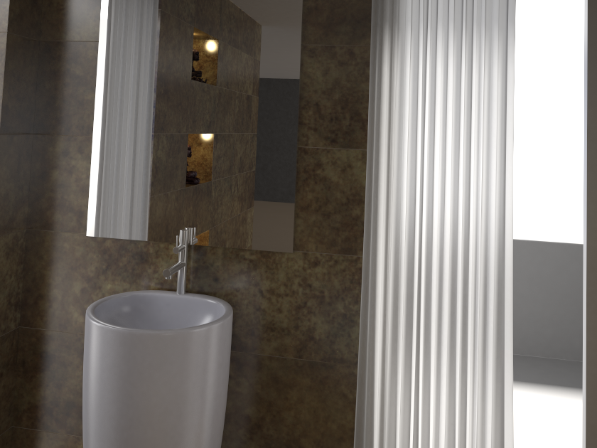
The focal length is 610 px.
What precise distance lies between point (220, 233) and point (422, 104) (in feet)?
2.72

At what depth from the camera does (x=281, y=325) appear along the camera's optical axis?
223 centimetres

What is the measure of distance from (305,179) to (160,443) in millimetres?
893

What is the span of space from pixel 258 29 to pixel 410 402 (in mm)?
1325

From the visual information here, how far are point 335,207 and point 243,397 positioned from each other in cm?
73

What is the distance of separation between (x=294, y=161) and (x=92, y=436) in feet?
3.34

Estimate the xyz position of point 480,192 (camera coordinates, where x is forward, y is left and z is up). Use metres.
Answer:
(2.05, -0.59, 0.11)

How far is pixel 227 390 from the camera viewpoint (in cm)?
229

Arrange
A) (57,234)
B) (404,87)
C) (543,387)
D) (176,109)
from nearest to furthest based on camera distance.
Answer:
(404,87)
(176,109)
(57,234)
(543,387)

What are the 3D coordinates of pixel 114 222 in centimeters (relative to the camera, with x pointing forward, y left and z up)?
(227, 67, 0)

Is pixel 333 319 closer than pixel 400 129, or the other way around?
pixel 400 129

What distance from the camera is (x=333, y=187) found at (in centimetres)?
214

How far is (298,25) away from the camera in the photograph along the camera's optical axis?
6.77 feet

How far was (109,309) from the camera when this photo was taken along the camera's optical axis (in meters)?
2.14

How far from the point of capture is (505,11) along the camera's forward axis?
6.31ft

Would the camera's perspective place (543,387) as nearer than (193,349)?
No

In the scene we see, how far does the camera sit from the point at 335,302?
7.18 feet

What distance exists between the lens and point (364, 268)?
211 cm

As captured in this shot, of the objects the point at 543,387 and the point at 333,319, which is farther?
the point at 543,387

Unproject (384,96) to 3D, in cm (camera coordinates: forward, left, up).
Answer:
(206, -29, 43)

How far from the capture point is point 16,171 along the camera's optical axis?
222cm

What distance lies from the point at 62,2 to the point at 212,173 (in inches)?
34.8

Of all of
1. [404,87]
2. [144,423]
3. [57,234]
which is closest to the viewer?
[144,423]
